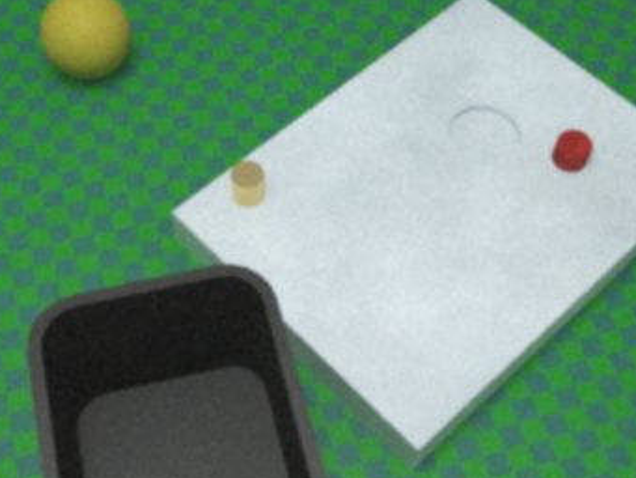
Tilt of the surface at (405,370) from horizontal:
0 degrees
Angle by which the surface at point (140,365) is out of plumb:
0 degrees
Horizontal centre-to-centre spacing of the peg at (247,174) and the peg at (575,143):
5 inches
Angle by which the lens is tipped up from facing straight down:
31 degrees
